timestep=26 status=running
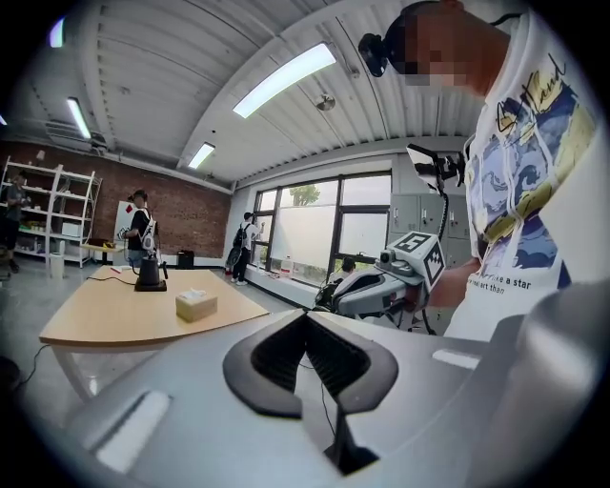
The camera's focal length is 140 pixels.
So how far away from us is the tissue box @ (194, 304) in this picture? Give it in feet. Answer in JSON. {"answer_ft": 1.6}
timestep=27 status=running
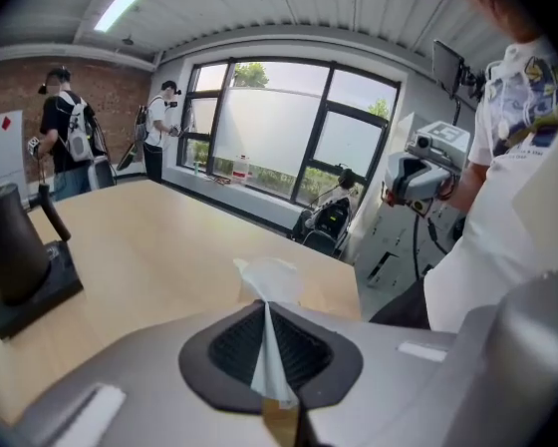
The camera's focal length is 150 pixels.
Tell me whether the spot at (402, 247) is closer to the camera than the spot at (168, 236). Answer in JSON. {"answer": false}
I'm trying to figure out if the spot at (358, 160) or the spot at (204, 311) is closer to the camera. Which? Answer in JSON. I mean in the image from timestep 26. {"answer": "spot at (204, 311)"}
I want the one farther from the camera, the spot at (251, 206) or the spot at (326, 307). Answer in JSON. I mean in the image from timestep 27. {"answer": "spot at (251, 206)"}
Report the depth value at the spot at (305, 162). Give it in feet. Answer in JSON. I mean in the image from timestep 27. {"answer_ft": 6.9}
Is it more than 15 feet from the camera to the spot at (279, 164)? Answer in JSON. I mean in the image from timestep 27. {"answer": false}
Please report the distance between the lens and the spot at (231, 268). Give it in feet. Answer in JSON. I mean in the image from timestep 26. {"answer_ft": 12.5}
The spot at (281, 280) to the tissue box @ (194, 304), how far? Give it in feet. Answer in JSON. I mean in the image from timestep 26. {"answer_ft": 8.2}
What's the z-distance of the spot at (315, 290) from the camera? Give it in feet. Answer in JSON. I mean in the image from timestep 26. {"answer_ft": 8.3}
